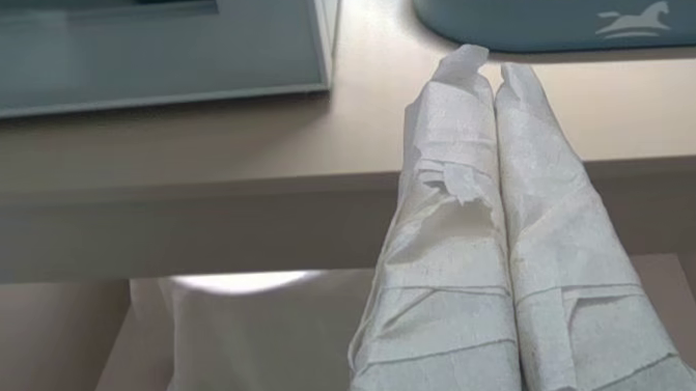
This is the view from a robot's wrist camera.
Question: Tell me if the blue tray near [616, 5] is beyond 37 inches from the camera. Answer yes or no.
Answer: no

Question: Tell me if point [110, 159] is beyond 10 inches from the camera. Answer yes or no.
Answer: yes

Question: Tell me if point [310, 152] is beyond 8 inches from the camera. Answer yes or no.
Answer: yes

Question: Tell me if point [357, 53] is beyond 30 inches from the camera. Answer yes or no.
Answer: no

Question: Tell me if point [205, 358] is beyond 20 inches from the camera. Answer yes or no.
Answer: yes

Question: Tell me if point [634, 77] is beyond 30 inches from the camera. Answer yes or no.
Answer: no

